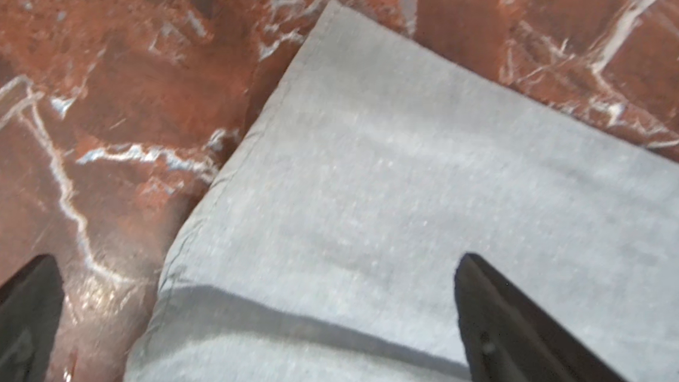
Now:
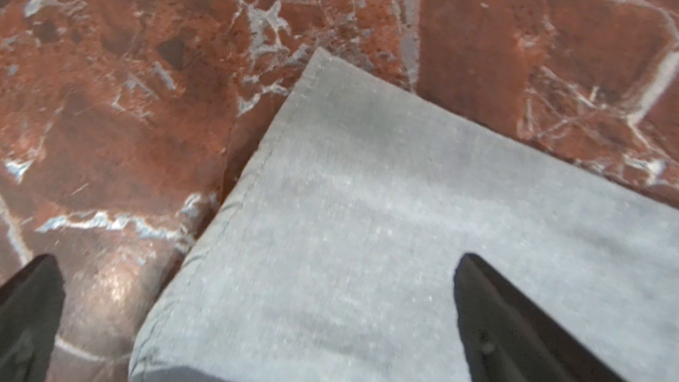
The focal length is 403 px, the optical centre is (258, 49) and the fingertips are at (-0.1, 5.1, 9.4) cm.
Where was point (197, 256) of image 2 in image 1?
[224, 178]
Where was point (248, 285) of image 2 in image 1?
[267, 205]
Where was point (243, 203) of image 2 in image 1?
[264, 132]
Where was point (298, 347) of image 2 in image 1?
[310, 262]
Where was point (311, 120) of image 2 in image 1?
[324, 63]
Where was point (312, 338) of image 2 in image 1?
[322, 254]
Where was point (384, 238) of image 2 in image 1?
[385, 168]
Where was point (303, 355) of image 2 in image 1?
[314, 270]
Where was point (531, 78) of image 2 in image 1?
[511, 30]
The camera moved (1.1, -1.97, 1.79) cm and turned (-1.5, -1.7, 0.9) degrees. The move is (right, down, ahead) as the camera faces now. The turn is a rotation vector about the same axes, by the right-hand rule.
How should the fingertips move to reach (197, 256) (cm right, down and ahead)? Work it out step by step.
In image 1: (224, 178)
Lens distortion: small
Corrected for the turn = (224, 178) rotated by (1.5, 1.7, -0.9) degrees = (238, 167)
Shift in y = 167 - 256 = -89 px
Pixels from centre = 167 - 49 = 118 px
Depth = (focal length * move down - pixels from centre * move ahead) / shift = (403 * (-1.97) - 118 * 1.79) / (-89) = (-793.91 - 211.22) / (-89) = -1005.13 / (-89) = 11.3 cm
Right of the camera ≈ -1.7 cm
Down from the camera ≈ 5.4 cm
Offset = (right, down, depth) - fingertips = (-1.7, 5.4, 11.3) - (-0.1, 5.1, 9.4) = (-1.6, 0.3, 1.9) cm
Between the fingers? maybe
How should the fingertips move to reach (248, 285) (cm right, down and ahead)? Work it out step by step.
In image 1: (267, 205)
Lens distortion: small
Corrected for the turn = (267, 205) rotated by (1.5, 1.7, -0.9) degrees = (281, 193)
Shift in y = 193 - 285 = -92 px
Pixels from centre = 193 - 49 = 144 px
Depth = (focal length * move down - pixels from centre * move ahead) / shift = (403 * (-1.97) - 144 * 1.79) / (-92) = (-793.91 - 257.76) / (-92) = -1051.67 / (-92) = 11.4 cm
Right of the camera ≈ -0.3 cm
Down from the camera ≈ 6.2 cm
Offset = (right, down, depth) - fingertips = (-0.3, 6.2, 11.4) - (-0.1, 5.1, 9.4) = (-0.2, 1.1, 2.0) cm
Between the fingers? no
